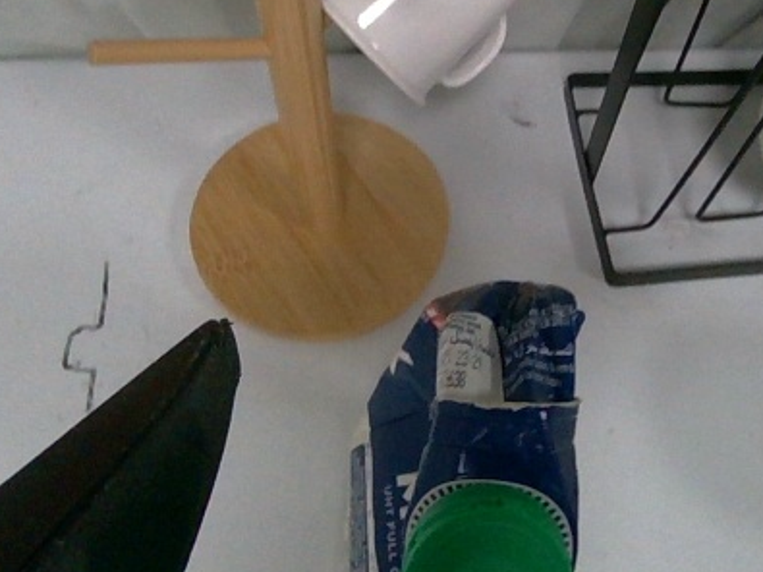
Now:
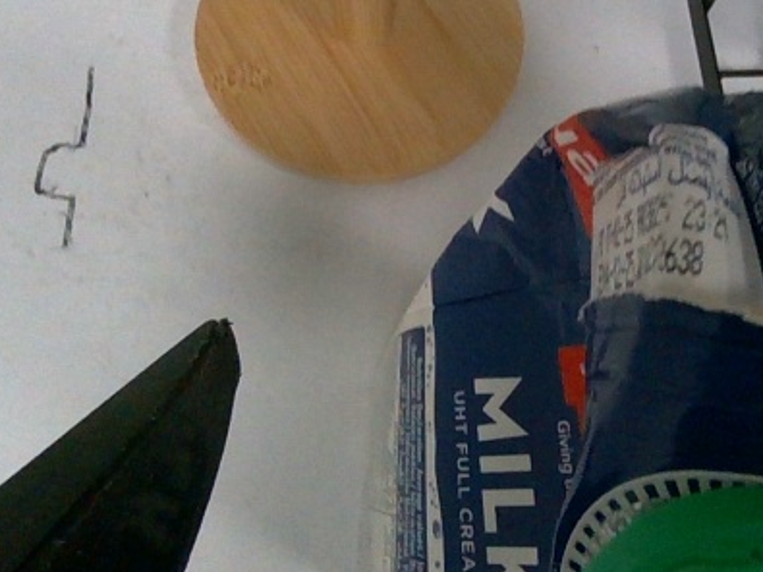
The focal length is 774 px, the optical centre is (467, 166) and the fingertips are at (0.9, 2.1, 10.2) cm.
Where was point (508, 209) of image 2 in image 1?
[410, 358]
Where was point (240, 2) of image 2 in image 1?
[225, 204]
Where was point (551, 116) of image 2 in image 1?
[469, 276]
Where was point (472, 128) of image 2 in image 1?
[409, 290]
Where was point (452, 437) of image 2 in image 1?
[384, 519]
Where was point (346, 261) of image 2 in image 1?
[312, 403]
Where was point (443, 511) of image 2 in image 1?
out of view
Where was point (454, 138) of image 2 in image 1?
[396, 299]
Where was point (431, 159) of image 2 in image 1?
[378, 317]
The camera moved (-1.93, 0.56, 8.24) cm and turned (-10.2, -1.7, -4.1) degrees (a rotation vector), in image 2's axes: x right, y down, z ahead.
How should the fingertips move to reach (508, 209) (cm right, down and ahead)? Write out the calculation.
In image 1: (410, 358)
Lens distortion: small
With the camera's turn undone = (410, 358) rotated by (10.2, 1.7, 4.1) degrees = (426, 213)
Shift in x = 426 - 508 = -82 px
Pixels from centre = 426 - 467 = -41 px
Depth = (focal length * move right - pixels from centre * move ahead) / shift = (774 * (-1.93) - (-41) * 8.24) / (-82) = (-1493.82 - (-337.84)) / (-82) = -1155.98 / (-82) = 14.1 cm
Right of the camera = (x - centre x) * depth / focal length = (508 - 467) * 14.1 / 774 = 0.7 cm
Down from the camera = (y - centre y) * depth / focal length = (209 - 166) * 14.1 / 774 = 0.8 cm
From the fingertips = (right, down, depth) - fingertips = (0.7, 0.8, 14.1) - (0.9, 2.1, 10.2) = (-0.2, -1.3, 3.9) cm
Between the fingers? no
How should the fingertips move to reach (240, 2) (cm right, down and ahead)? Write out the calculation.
In image 1: (225, 204)
Lens distortion: small
With the camera's turn undone = (225, 204) rotated by (10.2, 1.7, 4.1) degrees = (251, 49)
Shift in y = 49 - 2 = 47 px
Pixels from centre = 49 - 166 = -117 px
Depth = (focal length * move down - pixels from centre * move ahead) / shift = (774 * 0.56 - (-117) * 8.24) / 47 = (433.44 - (-964.08)) / 47 = 1397.52 / 47 = 29.7 cm
Right of the camera = (x - centre x) * depth / focal length = (240 - 467) * 29.7 / 774 = -8.7 cm
Down from the camera = (y - centre y) * depth / focal length = (2 - 166) * 29.7 / 774 = -6.3 cm
From the fingertips = (right, down, depth) - fingertips = (-8.7, -6.3, 29.7) - (0.9, 2.1, 10.2) = (-9.6, -8.4, 19.5) cm
Between the fingers? no
